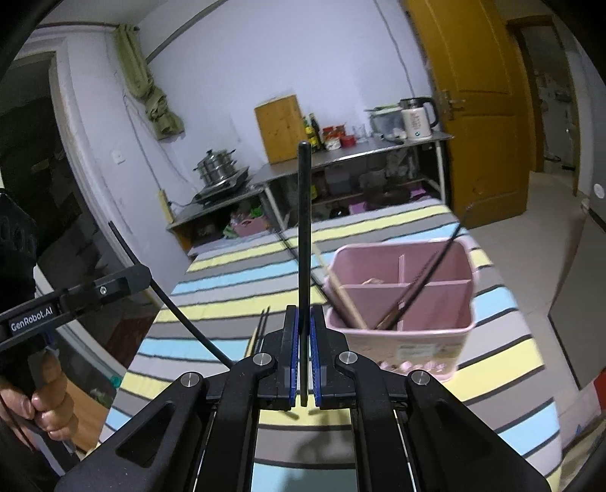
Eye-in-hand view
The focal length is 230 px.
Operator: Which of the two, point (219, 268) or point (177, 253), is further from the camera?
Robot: point (177, 253)
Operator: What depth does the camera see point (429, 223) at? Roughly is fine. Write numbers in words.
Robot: nineteen inches
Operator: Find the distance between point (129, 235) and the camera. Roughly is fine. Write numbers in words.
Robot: forty-three inches
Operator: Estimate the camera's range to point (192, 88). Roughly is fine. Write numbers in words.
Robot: fifty inches
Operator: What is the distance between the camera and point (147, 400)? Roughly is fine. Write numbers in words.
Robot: twelve inches
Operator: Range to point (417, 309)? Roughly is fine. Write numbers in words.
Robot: eight inches
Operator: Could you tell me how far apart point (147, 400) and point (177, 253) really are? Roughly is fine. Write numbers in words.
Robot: fifty-one inches
